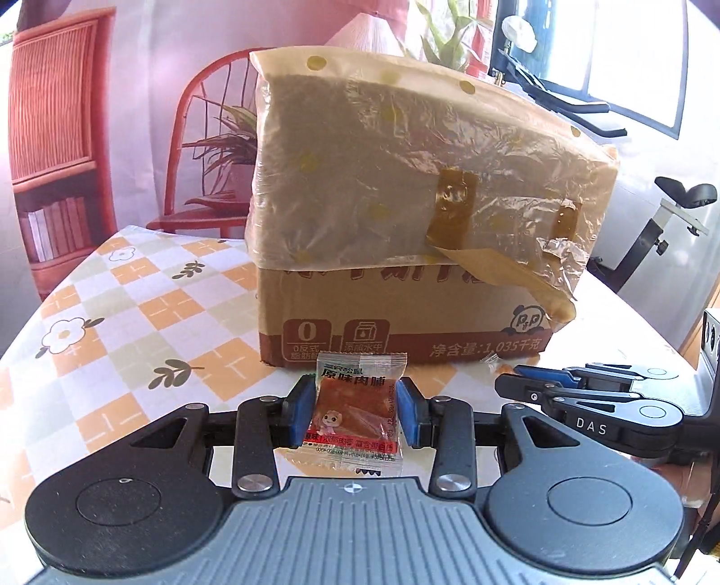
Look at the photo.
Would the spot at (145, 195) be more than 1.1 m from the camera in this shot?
no
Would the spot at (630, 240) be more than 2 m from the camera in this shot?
no
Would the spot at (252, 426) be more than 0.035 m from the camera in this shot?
yes
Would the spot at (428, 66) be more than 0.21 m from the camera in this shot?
no
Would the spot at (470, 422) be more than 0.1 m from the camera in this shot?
no
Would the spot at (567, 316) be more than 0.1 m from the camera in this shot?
yes
